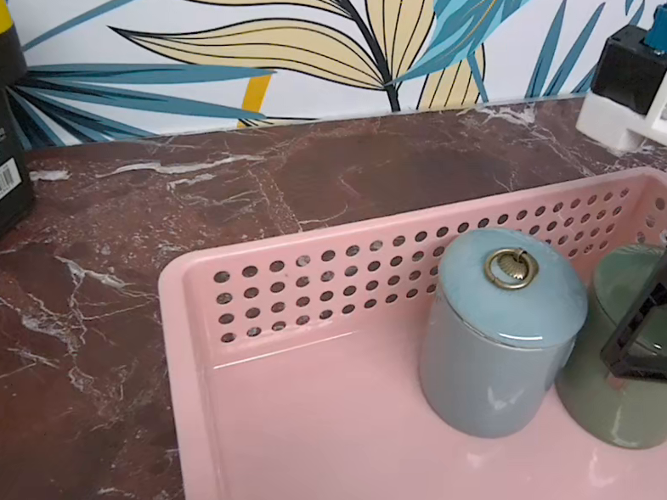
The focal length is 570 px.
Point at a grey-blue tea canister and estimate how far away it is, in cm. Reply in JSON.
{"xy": [509, 308], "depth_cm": 28.2}
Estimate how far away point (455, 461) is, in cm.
31.8
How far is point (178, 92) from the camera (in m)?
0.517
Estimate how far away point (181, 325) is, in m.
0.263
